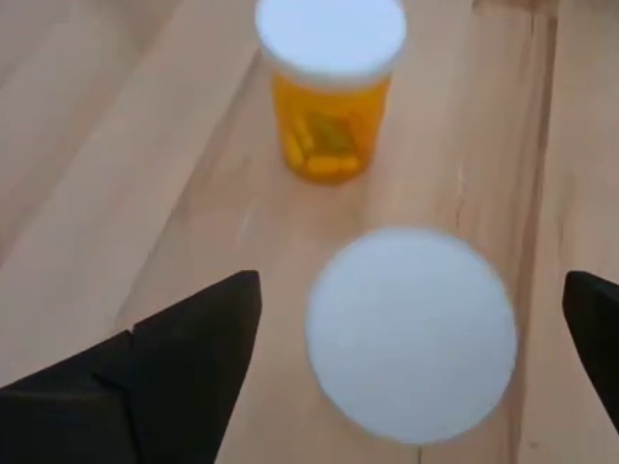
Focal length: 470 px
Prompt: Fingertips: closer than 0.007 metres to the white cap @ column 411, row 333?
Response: No.

